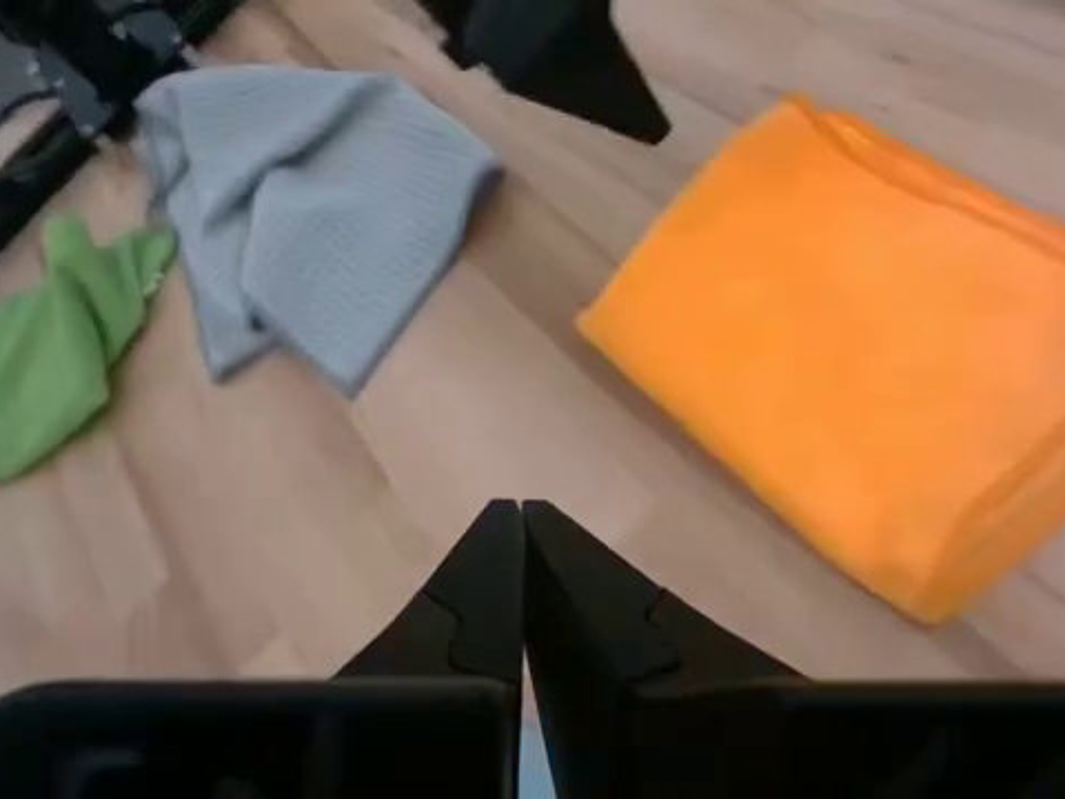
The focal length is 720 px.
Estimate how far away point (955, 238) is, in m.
0.28
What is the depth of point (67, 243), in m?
0.50
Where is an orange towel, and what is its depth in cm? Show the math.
Position in the image: (910, 378)
Opposite edges: (763, 500), (1023, 208)
Size in pixels = sqrt((1023 - 763)^2 + (500 - 208)^2) = 391 px
True size ≈ 15.2 cm
Depth = focal length * true size / size in pixels = 720 * 15.2 / 391 = 28.0 cm
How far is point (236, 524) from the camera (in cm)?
40.9
